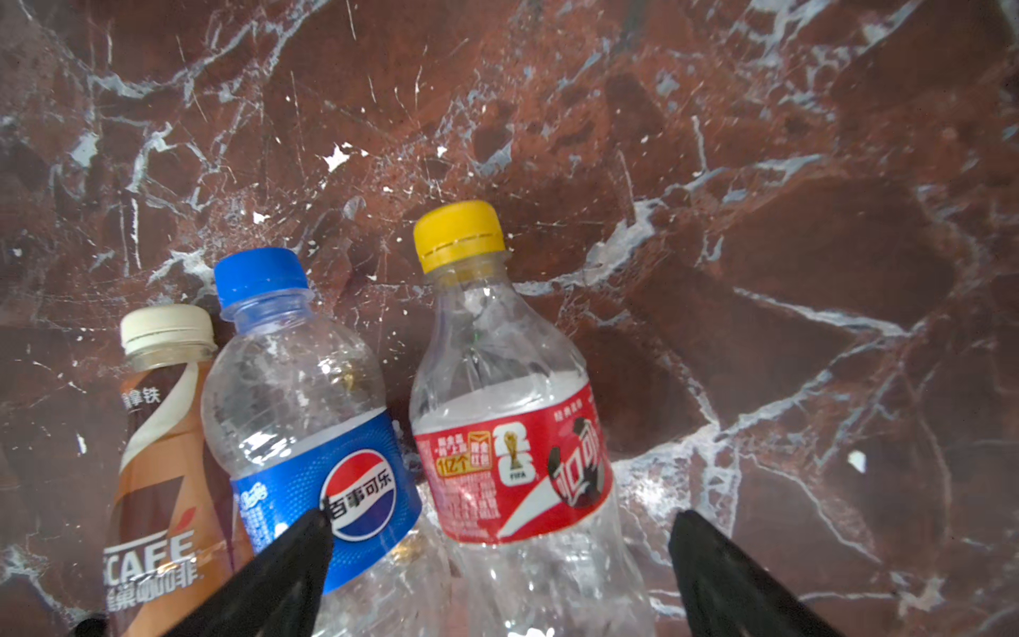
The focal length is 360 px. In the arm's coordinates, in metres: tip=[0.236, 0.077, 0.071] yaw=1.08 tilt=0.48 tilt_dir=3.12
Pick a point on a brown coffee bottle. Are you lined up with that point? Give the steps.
Brown coffee bottle: at (160, 497)
Where the gripper would land: (495, 516)
Offset right in the image ~ -0.137 m
Offset up in the image ~ -0.015 m, ignoring height (the point only appears above the landing spot because of the viewpoint)
Image right, in the arm's axes = (cos(yaw), sin(yaw)) = (cos(1.08), sin(1.08)) = (0.471, 0.882)
Image up, in the arm's axes = (-sin(yaw), cos(yaw)) = (-0.882, 0.471)
Move = offset right * image right + offset up * image up = -0.137 * (0.471, 0.882) + (-0.015) * (-0.882, 0.471) = (-0.051, -0.128) m
Goal = tip + move = (0.236, 0.077) + (-0.051, -0.128) = (0.185, -0.051) m
Length of the move = sqrt((-0.051)**2 + (-0.128)**2) = 0.138 m
Lined up (within 0.02 m)? 0.138 >= 0.02, so no
